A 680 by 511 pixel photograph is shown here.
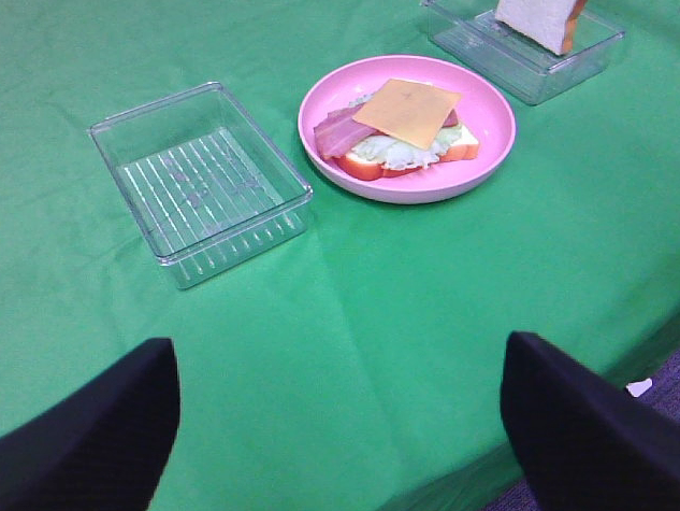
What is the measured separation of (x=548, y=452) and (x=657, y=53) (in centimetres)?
69.0

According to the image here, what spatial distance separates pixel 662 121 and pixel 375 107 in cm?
30.4

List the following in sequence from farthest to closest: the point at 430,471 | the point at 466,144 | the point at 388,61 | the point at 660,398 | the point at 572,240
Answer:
the point at 660,398 > the point at 388,61 > the point at 466,144 > the point at 572,240 > the point at 430,471

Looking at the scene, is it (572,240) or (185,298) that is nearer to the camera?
(185,298)

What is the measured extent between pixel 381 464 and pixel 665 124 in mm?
459

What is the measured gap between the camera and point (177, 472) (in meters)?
0.34

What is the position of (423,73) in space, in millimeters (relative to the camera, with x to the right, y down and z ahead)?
(92, -199, 574)

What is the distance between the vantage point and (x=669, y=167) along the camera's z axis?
51.1 centimetres

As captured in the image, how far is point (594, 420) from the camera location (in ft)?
0.28

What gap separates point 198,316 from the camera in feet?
1.36

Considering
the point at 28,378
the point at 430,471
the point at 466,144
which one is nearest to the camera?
the point at 430,471

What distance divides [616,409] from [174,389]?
86 mm

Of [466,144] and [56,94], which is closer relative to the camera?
[466,144]

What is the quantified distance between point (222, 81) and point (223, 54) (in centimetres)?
5.8

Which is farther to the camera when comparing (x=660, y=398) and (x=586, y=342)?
(x=660, y=398)

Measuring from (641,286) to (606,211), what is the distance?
8.1 cm

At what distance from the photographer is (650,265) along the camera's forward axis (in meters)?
0.44

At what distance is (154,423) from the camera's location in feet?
0.35

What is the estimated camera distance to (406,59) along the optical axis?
573 mm

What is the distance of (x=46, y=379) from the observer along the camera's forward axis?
0.39 m

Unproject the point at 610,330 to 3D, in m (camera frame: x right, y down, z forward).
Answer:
(0.203, 0.056, 0.405)

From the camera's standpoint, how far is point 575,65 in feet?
1.83

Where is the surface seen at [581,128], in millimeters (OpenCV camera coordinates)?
(250, -131, 548)
